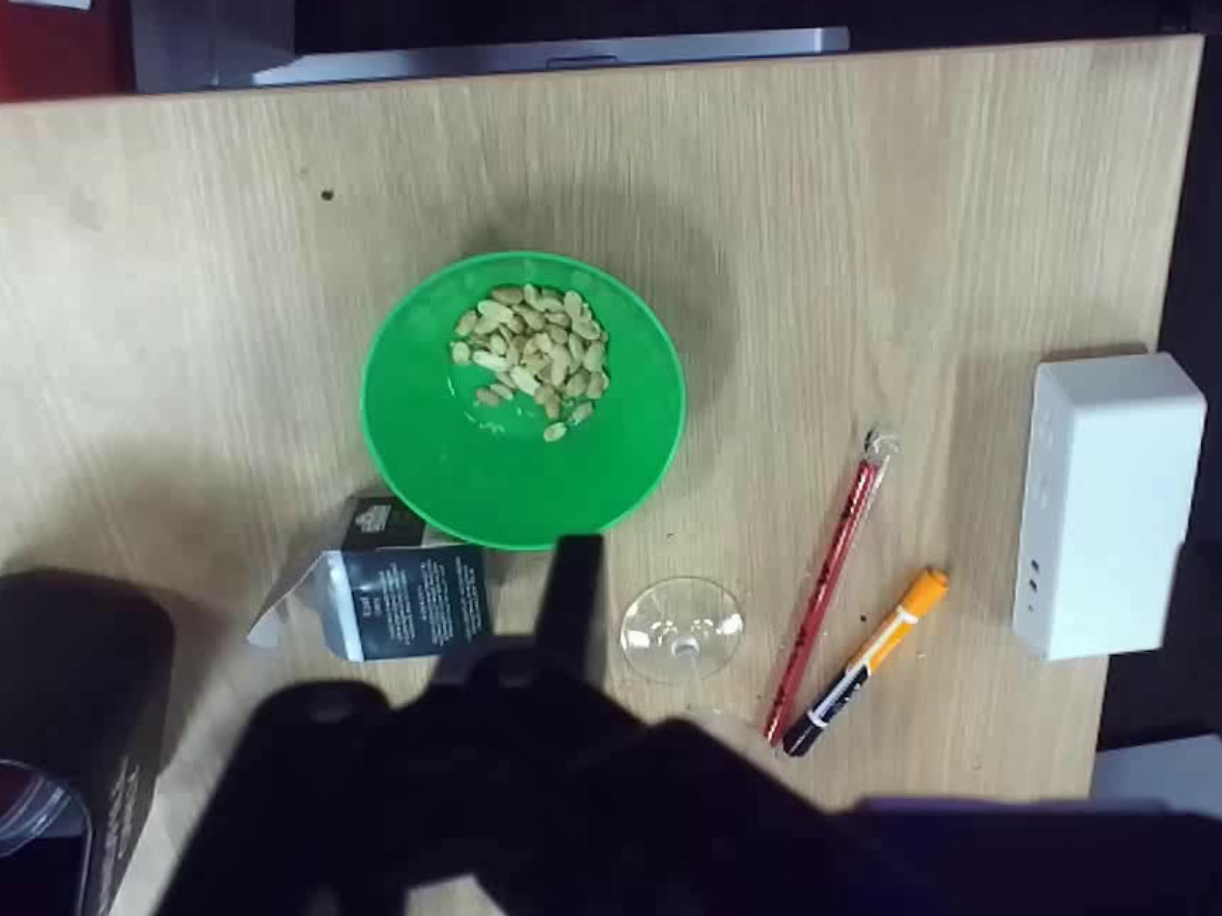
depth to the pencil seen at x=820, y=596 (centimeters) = 66.2
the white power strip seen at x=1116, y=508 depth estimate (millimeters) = 589
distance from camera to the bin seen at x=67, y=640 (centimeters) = 51.3
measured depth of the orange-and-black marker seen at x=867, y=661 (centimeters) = 68.0
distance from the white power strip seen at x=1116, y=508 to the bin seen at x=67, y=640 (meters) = 0.559
